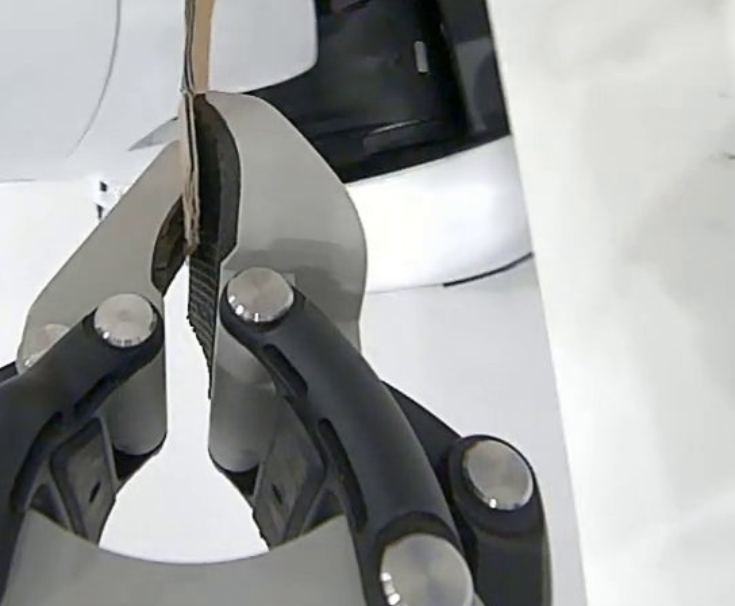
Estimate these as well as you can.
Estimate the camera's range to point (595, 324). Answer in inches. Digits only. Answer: 14.7
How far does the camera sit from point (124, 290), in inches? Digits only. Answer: 3.5
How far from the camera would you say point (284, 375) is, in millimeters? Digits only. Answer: 83
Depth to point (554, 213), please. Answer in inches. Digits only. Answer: 14.5
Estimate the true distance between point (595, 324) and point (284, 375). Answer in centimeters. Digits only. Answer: 31.4
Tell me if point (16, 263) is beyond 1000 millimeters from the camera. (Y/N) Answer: Y
